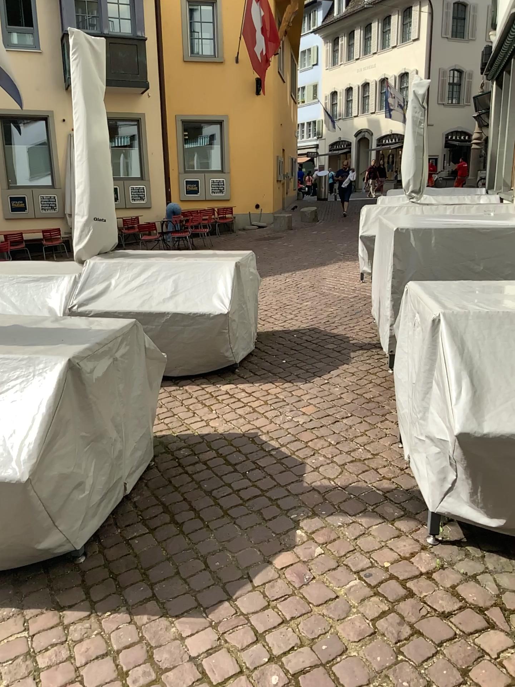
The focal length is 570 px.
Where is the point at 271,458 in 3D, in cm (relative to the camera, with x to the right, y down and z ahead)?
(7, 62, 310)

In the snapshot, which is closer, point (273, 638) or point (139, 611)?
point (273, 638)

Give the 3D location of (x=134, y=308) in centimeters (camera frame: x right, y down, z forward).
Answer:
(-93, -26, 432)

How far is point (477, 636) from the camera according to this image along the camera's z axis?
6.00 ft

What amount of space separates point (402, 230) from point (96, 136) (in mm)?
2458

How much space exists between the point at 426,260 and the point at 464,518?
2.19 meters

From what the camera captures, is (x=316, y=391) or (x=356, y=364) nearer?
(x=316, y=391)

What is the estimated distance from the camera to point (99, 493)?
7.99 feet

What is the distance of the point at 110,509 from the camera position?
258cm

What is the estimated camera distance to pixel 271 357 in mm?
4748

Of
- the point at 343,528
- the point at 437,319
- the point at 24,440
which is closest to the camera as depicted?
the point at 24,440

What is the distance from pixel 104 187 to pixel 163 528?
3.00 meters

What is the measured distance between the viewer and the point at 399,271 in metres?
4.02

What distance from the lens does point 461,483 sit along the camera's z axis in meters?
2.07

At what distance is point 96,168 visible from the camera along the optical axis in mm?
4496

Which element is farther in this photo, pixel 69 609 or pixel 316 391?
pixel 316 391

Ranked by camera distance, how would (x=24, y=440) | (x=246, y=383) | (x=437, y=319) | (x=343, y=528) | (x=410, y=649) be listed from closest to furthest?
(x=410, y=649), (x=24, y=440), (x=437, y=319), (x=343, y=528), (x=246, y=383)

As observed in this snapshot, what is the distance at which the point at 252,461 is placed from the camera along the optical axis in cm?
309

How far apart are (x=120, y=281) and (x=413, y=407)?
2.75 m

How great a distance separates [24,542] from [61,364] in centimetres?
68

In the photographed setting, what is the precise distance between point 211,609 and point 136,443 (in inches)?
40.8

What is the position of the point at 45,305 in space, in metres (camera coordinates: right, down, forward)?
(-1.66, -0.29, 4.47)

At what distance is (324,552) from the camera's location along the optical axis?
2.27 m
